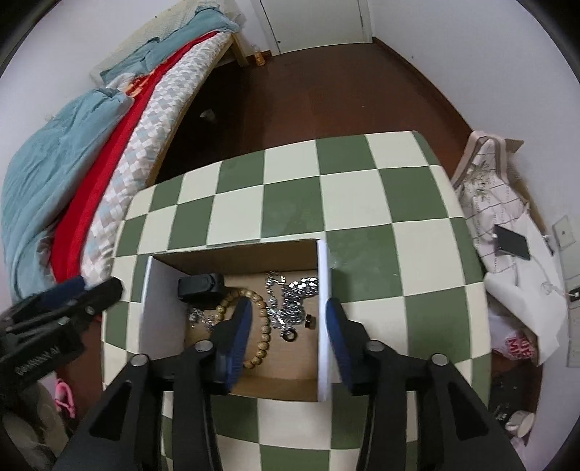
Q1. Say whether the surface at (x=377, y=80) is located less than 60 centimeters from the camera that shot this.
A1. No

Q2. Measure the straight-line distance from the surface at (x=354, y=291) to the surface at (x=157, y=150).
A2. About 61.3 centimeters

Q3. Which is nearest the camera out of the surface at (x=354, y=291) and the surface at (x=157, y=150)?
A3. The surface at (x=354, y=291)

Q4. From where this photo was taken, how far away is the surface at (x=268, y=74)?
A4. About 132.5 centimeters

